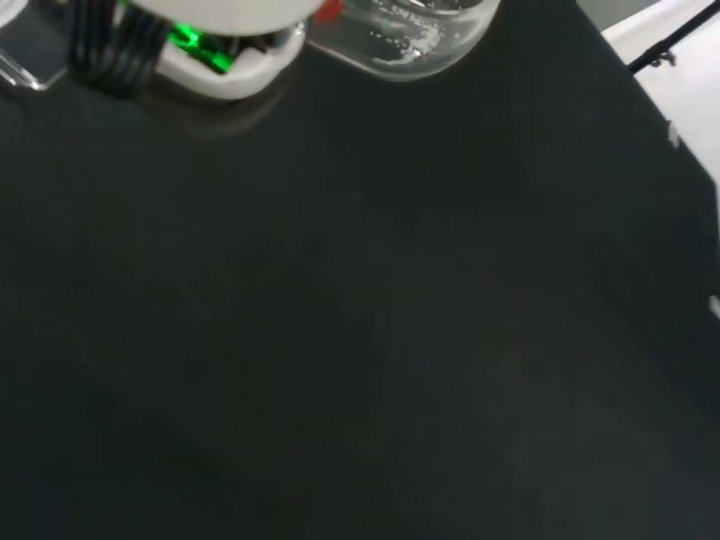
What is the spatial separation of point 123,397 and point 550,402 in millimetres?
348

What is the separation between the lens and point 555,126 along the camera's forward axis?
0.719m

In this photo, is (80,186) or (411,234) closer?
(80,186)

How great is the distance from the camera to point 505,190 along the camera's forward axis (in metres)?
0.611

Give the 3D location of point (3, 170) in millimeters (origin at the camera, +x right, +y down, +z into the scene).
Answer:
(-165, -46, 319)

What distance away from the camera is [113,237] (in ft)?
1.129

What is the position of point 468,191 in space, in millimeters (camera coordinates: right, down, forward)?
(88, -66, 572)

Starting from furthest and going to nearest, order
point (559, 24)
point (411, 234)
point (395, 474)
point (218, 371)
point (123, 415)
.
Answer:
point (559, 24)
point (411, 234)
point (395, 474)
point (218, 371)
point (123, 415)

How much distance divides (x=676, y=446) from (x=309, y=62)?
0.491 meters

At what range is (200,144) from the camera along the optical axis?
0.400 meters

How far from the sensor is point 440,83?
59.7cm

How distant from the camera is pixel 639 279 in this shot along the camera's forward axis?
28.75 inches

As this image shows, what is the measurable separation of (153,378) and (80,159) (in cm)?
11.6

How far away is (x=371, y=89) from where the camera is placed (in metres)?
0.528

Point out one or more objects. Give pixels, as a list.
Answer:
- weighing funnel [407,32]

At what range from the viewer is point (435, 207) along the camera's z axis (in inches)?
21.00

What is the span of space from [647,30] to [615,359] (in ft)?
2.438

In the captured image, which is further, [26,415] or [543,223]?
[543,223]
